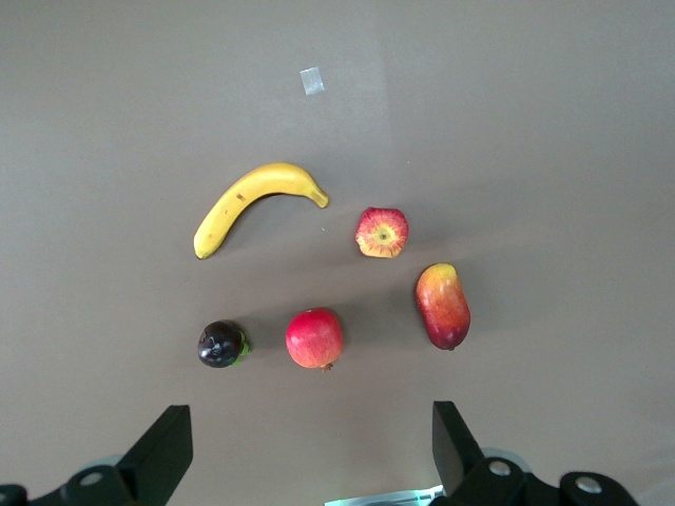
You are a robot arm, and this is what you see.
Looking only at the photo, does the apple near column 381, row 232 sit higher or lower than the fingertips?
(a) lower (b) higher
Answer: (b) higher
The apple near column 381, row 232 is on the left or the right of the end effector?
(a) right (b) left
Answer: (a) right
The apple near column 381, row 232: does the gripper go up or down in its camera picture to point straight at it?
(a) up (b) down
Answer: (a) up
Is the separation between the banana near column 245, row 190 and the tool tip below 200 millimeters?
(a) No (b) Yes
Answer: (a) No
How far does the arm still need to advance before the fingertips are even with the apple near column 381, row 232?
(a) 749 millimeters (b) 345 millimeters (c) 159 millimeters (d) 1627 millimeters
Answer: (b) 345 millimeters
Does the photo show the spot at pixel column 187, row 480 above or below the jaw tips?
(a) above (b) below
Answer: (b) below
